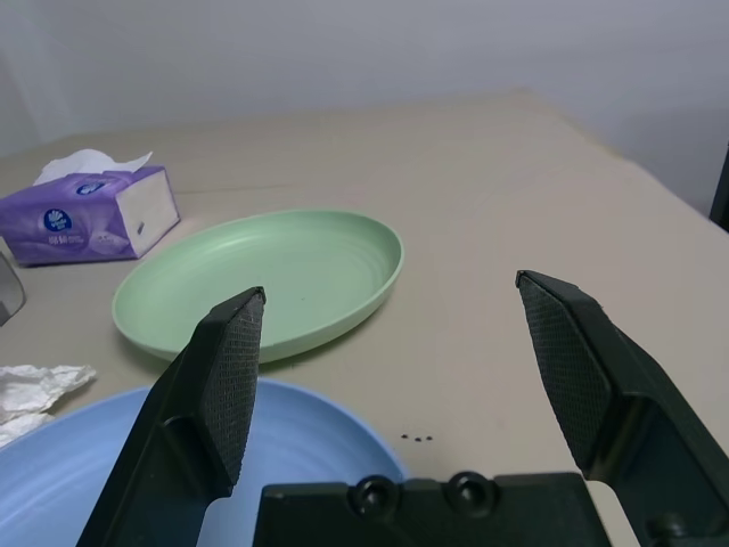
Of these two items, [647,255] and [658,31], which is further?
[658,31]

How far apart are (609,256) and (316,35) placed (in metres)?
0.795

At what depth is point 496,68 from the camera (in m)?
0.911

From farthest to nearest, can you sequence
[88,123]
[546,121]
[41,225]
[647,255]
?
[88,123] > [546,121] > [41,225] > [647,255]

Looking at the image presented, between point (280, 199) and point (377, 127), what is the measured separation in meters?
0.328

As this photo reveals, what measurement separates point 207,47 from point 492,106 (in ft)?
1.957

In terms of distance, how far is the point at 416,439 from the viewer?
0.197 m

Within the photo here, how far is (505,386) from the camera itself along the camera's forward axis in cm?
21.9

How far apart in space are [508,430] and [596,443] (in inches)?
4.67

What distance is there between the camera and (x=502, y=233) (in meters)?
0.364

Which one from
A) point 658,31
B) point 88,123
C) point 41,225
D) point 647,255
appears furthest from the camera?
point 88,123

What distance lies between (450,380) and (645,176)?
34.9 centimetres

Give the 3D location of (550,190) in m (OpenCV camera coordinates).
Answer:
(0.186, -0.079, 0.430)

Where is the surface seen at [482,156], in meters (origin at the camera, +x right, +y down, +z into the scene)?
(0.153, -0.143, 0.549)

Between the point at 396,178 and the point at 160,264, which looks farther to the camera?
the point at 396,178

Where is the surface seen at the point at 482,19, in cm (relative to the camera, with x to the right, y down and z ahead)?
(24.5, -49.7, 87.1)

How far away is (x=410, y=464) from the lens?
7.34 inches

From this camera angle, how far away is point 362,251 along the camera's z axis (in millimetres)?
348

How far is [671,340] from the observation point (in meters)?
0.234

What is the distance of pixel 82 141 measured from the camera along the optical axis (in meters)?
0.987

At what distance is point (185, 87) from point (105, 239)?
703 mm

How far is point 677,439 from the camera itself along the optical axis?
0.069 meters

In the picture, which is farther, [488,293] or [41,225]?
[41,225]
